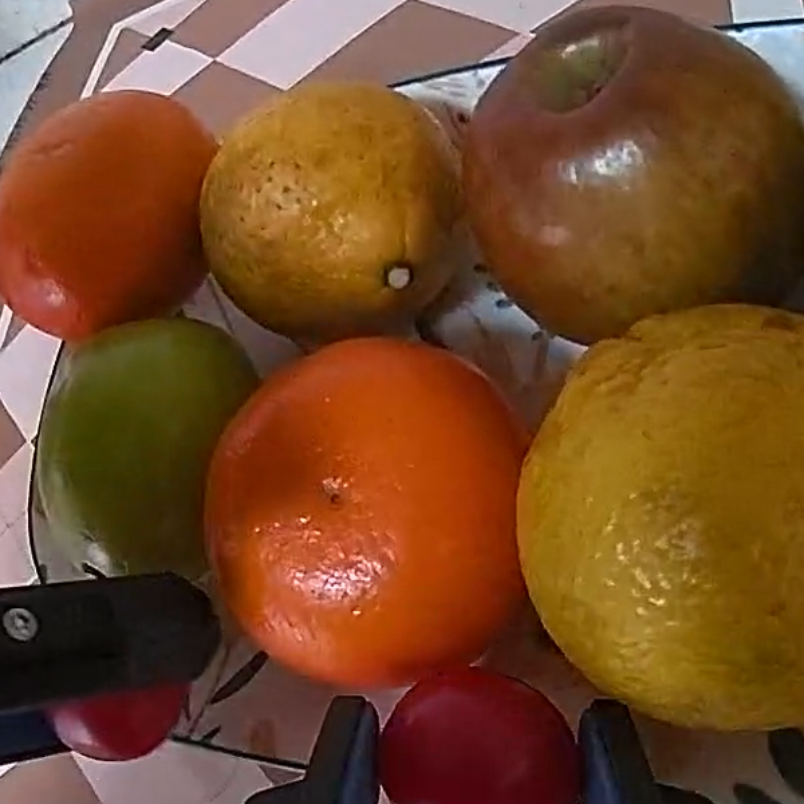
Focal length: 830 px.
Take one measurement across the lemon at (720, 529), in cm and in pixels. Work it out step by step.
Real size: about 5.8 cm
Edge pixels: (720, 304), (720, 729)
Size in pixels = 729 - 304 = 425 px
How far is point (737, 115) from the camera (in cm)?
11.3
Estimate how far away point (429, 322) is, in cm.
18.9
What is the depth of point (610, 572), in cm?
10.3
